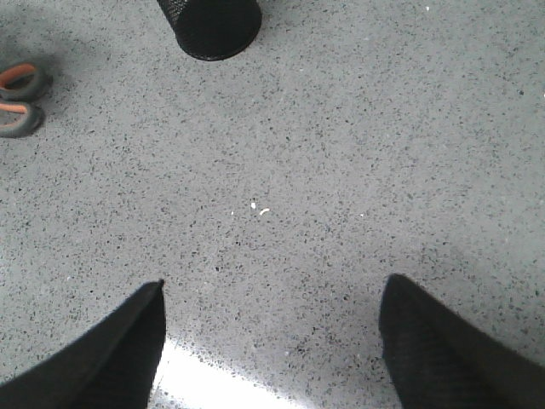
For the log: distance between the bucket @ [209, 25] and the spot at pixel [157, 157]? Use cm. approx 12 centimetres
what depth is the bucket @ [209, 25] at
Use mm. Somewhere near 365 millimetres.
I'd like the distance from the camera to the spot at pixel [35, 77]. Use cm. It's 40 centimetres away.
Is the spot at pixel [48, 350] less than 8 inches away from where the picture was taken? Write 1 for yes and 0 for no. 0
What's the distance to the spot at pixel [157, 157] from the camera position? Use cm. I'd estimate 36 centimetres.
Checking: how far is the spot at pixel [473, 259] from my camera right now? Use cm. The spot at pixel [473, 259] sits about 29 centimetres away.
